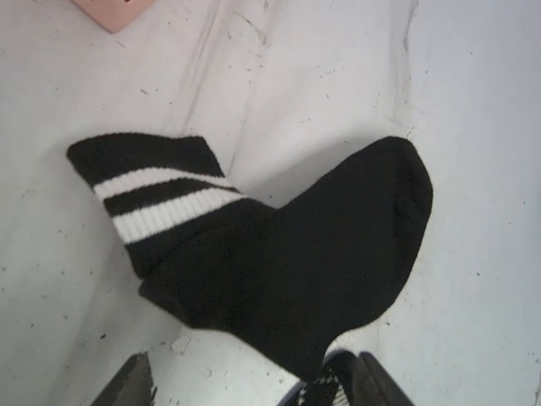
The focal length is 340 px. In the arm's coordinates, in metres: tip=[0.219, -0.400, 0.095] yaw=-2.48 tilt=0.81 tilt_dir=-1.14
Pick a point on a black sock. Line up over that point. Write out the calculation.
Black sock: at (296, 273)
Spot straight below the gripper: (203, 336)
Offset right in the picture ≈ 0.039 m
Offset up in the picture ≈ 0.027 m
Picture right, in the arm's axes = (cos(yaw), sin(yaw)) = (cos(-2.48), sin(-2.48)) = (-0.789, -0.614)
Picture up, in the arm's axes = (-sin(yaw), cos(yaw)) = (0.614, -0.789)
Move = offset right × picture right + offset up × picture up = 0.039 × (-0.789, -0.614) + 0.027 × (0.614, -0.789) = (-0.014, -0.045) m
Goal = tip + move = (0.219, -0.400) + (-0.014, -0.045) = (0.205, -0.445) m
Distance to move = √((-0.014)² + (-0.045)²) = 0.047 m
Lined up before the move (within 0.02 m)? 0.047 ≥ 0.02, so no
